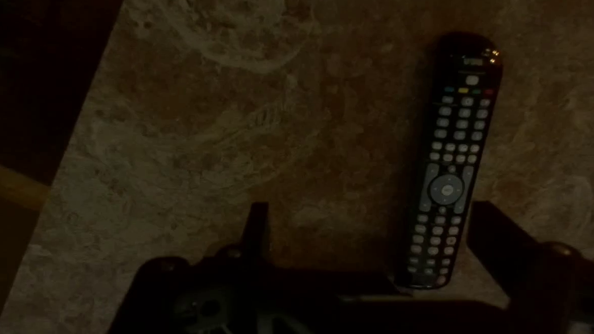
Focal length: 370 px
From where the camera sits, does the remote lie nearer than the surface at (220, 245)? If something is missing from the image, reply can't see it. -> Yes
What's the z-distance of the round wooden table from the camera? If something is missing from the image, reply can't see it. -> can't see it
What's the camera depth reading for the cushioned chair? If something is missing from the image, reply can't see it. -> can't see it
